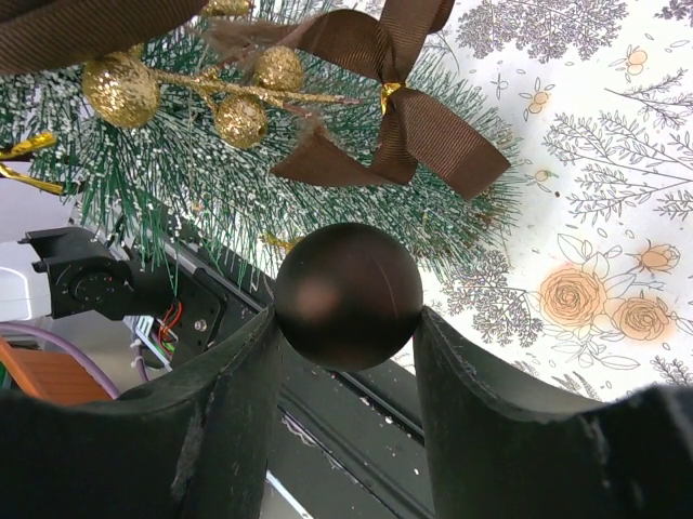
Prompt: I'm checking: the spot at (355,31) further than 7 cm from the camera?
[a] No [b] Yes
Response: [b] Yes

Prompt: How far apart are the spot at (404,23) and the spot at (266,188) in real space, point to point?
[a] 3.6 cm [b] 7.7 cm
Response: [b] 7.7 cm

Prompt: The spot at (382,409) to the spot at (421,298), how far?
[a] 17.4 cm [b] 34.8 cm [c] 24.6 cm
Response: [c] 24.6 cm

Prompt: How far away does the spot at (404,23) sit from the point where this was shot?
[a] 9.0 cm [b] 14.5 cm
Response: [b] 14.5 cm

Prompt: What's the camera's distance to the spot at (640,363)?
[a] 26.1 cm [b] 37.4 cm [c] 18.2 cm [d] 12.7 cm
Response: [a] 26.1 cm

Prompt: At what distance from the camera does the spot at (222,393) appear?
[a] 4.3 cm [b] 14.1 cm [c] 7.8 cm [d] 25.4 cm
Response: [c] 7.8 cm

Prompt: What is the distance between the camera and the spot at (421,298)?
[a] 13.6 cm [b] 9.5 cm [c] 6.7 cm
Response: [a] 13.6 cm

